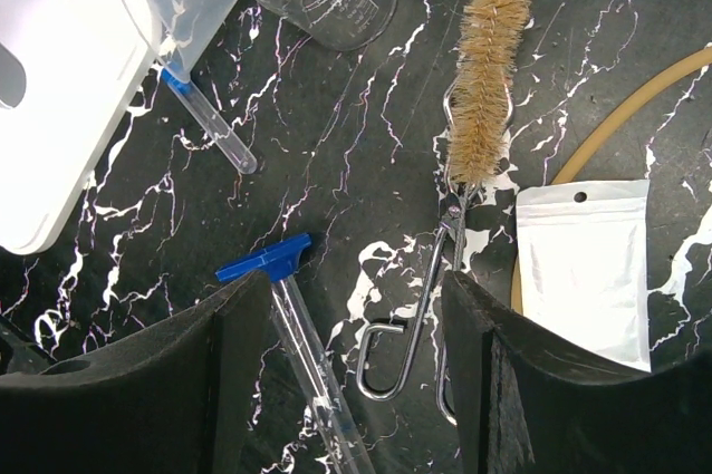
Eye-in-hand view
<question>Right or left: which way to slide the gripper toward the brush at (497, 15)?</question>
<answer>right</answer>
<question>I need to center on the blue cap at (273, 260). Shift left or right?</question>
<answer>left</answer>
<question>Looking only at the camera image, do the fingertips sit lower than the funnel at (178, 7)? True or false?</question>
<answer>true</answer>
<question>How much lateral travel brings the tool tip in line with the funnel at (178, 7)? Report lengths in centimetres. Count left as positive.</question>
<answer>11.3</answer>
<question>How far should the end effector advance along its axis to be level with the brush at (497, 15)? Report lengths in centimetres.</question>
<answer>11.9</answer>
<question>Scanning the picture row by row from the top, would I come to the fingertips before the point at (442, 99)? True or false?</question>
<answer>false</answer>
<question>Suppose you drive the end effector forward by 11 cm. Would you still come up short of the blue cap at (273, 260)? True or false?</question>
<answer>false</answer>
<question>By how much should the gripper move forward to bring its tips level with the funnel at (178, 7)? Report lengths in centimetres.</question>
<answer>21.2</answer>
